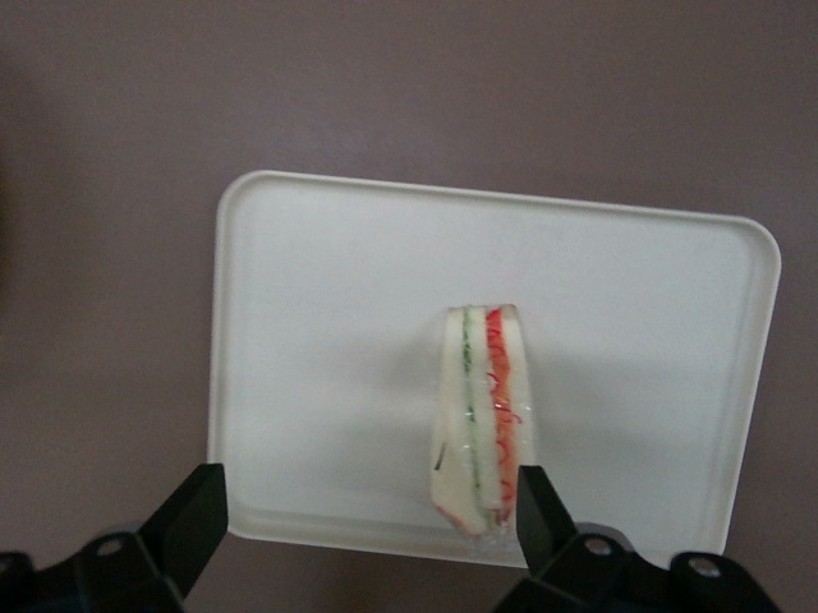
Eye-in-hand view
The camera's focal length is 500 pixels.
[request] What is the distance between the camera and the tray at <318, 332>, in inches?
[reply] 13.8 in.
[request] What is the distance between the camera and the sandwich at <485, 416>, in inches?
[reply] 12.2 in.
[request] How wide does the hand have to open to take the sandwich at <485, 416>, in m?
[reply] 0.065 m.
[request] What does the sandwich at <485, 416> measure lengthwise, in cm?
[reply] 14.5 cm.
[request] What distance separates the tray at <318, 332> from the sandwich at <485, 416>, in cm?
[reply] 12.9 cm.
